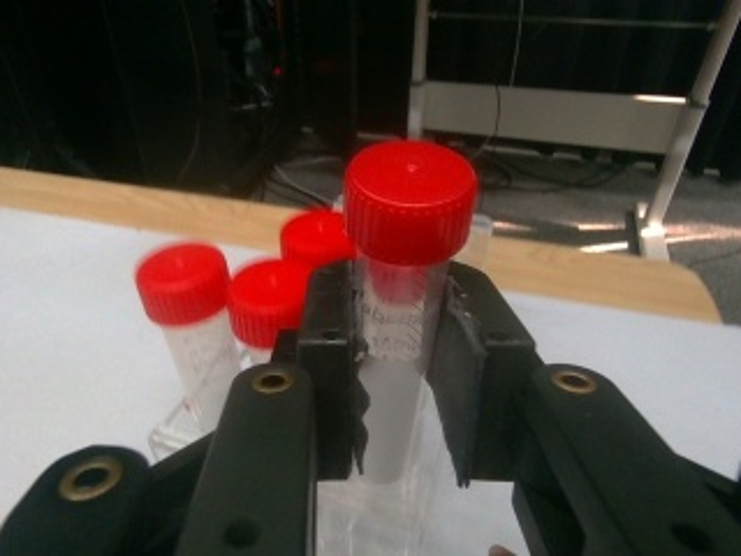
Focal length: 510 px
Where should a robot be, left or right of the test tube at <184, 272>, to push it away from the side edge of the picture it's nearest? left
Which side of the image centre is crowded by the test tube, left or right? left
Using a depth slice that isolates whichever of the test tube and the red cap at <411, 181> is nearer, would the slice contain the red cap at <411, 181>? yes
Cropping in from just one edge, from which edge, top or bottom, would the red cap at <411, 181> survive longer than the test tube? bottom
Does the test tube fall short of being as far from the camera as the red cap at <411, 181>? no
